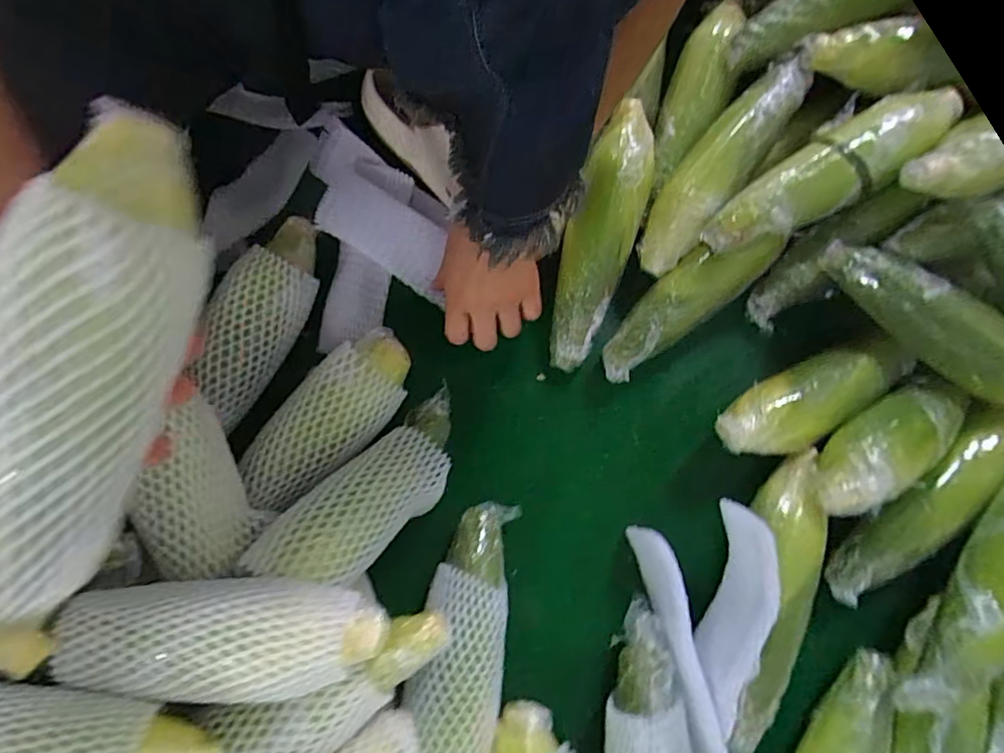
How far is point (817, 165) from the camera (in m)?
0.457
